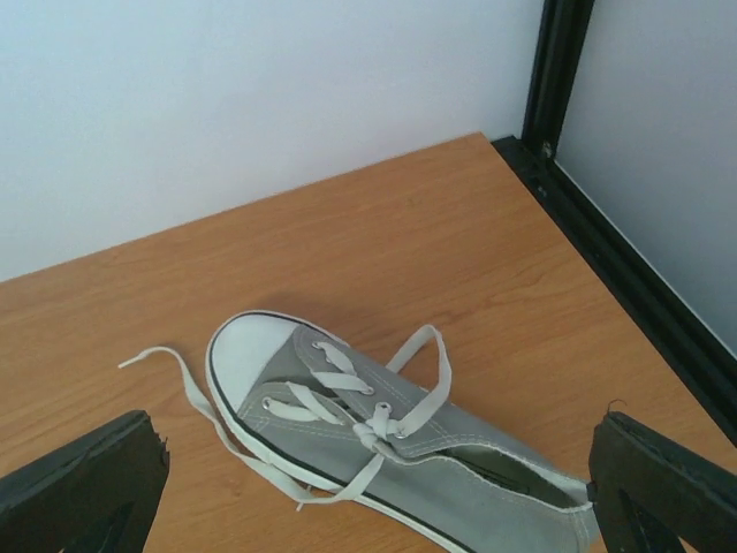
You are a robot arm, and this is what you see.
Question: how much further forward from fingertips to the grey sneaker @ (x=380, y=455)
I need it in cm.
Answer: ~10.7 centimetres

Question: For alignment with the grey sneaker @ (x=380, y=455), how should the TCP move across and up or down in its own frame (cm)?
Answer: right: 0.3 centimetres, down: 12.3 centimetres

